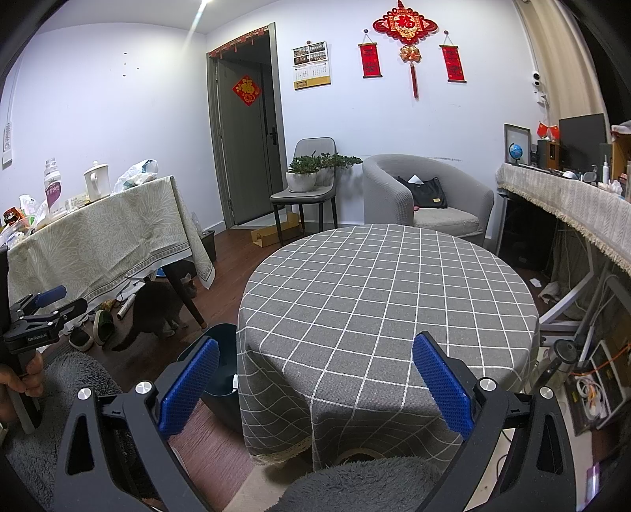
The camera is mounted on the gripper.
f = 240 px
Say the depth of the round table at (389,291). I need it in cm. A rough figure will do.
approx. 34 cm
Which sits closer to the camera, point (432,304) or point (208,201), in this frame?
point (432,304)
Checking: how far is point (305,140) from my camera right now (cm)? A rough figure will do.
approx. 176 cm
How far is point (217,225) from where the picture was taken (cm)? A rough figure will do.
approx. 244 cm
